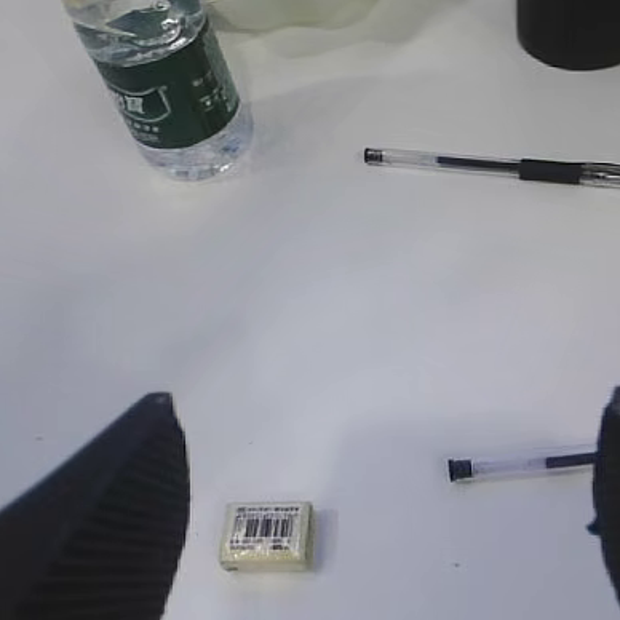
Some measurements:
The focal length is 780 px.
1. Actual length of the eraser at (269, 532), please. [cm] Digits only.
3.4
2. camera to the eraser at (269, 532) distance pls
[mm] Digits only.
287
